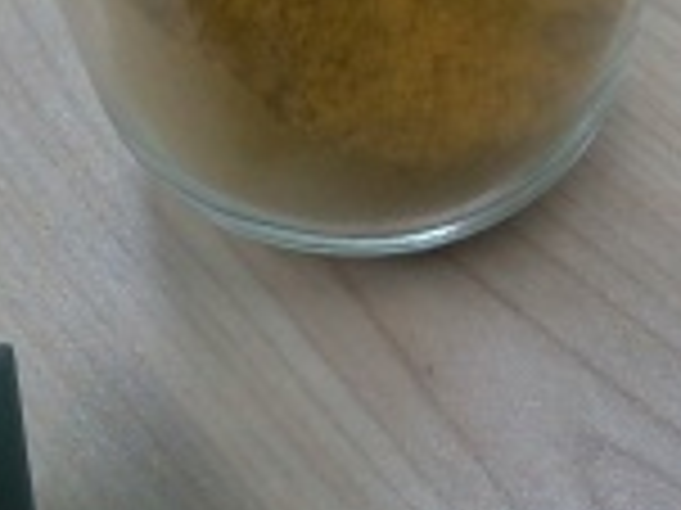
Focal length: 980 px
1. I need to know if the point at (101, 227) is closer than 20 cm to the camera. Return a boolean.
true
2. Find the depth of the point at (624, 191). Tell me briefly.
Approximately 12.1 cm.
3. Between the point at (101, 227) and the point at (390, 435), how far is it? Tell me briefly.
Somewhere around 4.5 cm.
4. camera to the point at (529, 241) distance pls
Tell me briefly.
About 11.8 cm.
